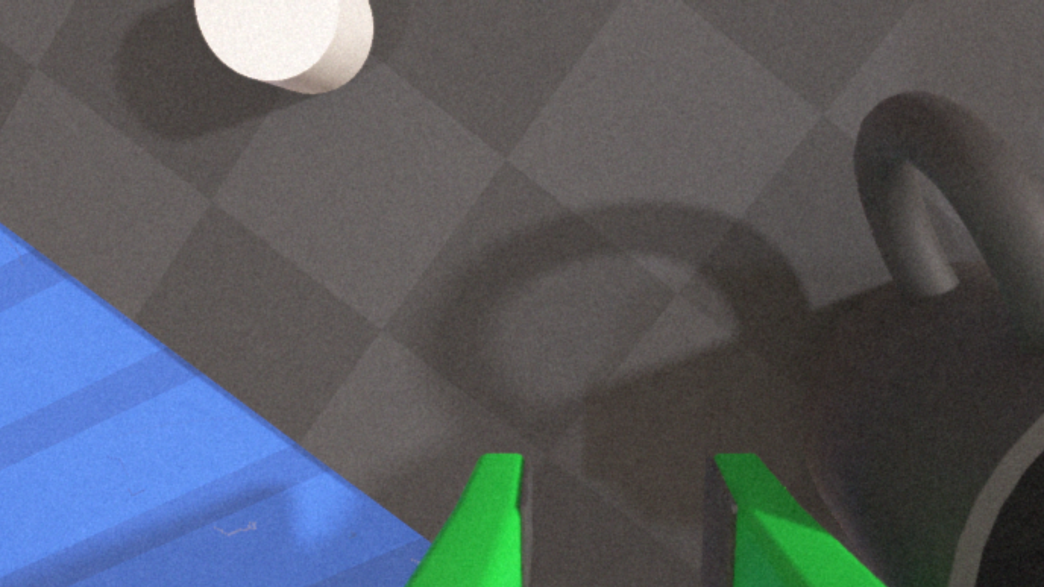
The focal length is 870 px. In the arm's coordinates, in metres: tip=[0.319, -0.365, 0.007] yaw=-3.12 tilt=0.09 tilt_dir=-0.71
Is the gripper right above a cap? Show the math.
Cap: pixel (290, 40)
Where the gripper would land: (617, 446)
Offset right in the picture ≈ -0.060 m
Offset up in the picture ≈ 0.082 m
Picture right, in the arm's axes = (cos(yaw), sin(yaw)) = (cos(-3.12), sin(-3.12)) = (-1.000, -0.022)
Picture up, in the arm's axes = (-sin(yaw), cos(yaw)) = (0.022, -1.000)
Move = offset right × picture right + offset up × picture up = -0.060 × (-1.000, -0.022) + 0.082 × (0.022, -1.000) = (0.062, -0.081) m
New position = tip + move = (0.319, -0.365) + (0.062, -0.081) = (0.381, -0.446) m
Length of the move = √(0.062² + (-0.081)²) = 0.102 m
Lined up (within 0.02 m)? 0.102 ≥ 0.02, so no
